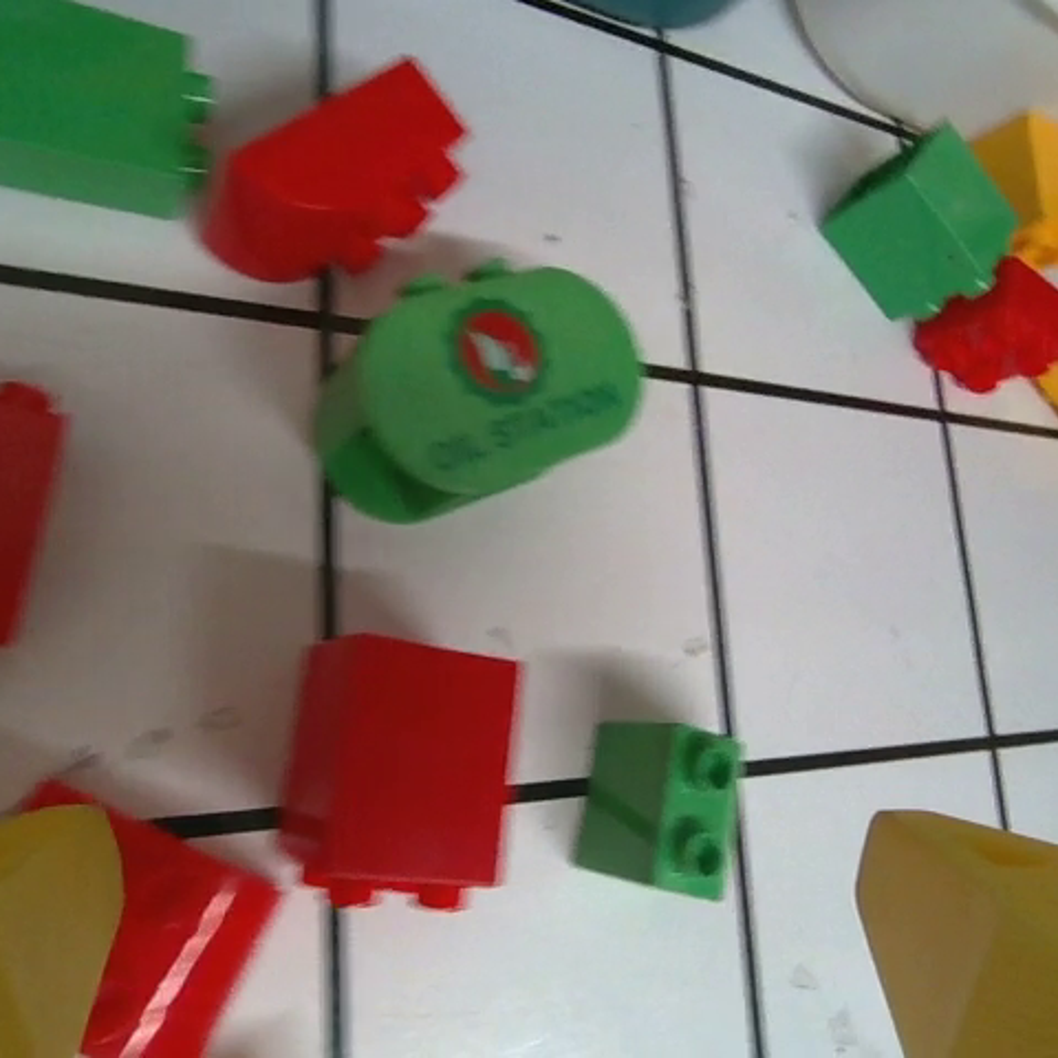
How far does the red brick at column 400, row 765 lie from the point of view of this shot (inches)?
5.6 inches.
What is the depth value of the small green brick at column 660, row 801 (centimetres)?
16.8 centimetres.
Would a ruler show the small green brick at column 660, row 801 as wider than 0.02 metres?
Yes.
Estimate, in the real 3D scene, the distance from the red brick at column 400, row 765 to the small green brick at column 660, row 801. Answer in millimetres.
56 millimetres.
